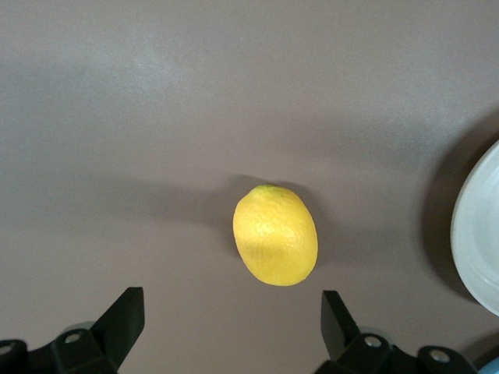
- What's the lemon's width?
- 0.060 m.
